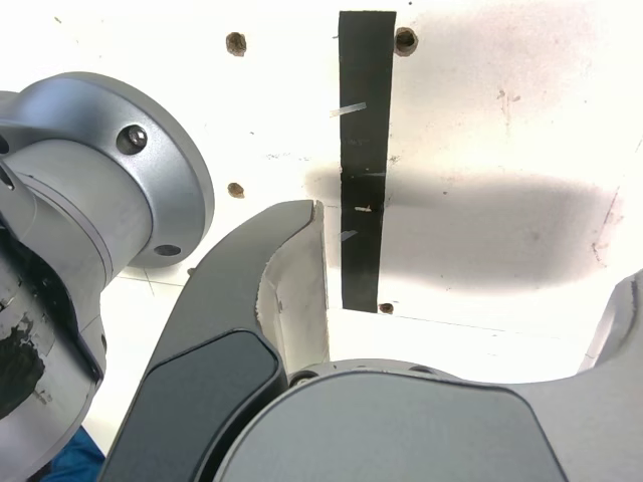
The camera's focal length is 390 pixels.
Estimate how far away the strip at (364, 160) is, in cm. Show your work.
Physical size ≈ 2.0 cm
Endpoints: (340, 159), (385, 162)
Apparent size = √((385 - 340)² + (162 - 159)²) = 45 px
Depth = focal length · physical size / apparent size = 390 · 2.0 / 45 = 17.3 cm
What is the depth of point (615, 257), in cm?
17.3
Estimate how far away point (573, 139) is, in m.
0.147
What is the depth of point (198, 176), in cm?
18.4
